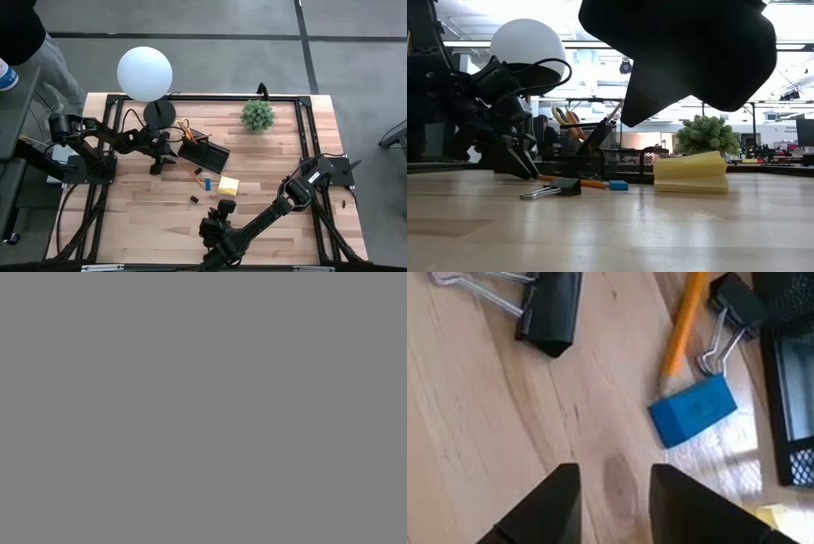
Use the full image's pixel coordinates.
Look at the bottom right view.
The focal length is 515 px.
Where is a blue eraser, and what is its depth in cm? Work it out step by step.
Pixel: (691, 410)
Opposite edges: (684, 390), (702, 428)
Apparent size = √((702 - 684)² + (428 - 390)²) = 42 px
Real size ≈ 1.8 cm
Distance = focal length × real size / apparent size = 515 × 1.8 / 42 = 22.1 cm
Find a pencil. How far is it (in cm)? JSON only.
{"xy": [697, 276], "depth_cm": 25.8}
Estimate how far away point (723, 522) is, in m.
0.077
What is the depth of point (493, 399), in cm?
17.5
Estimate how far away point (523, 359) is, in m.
0.187
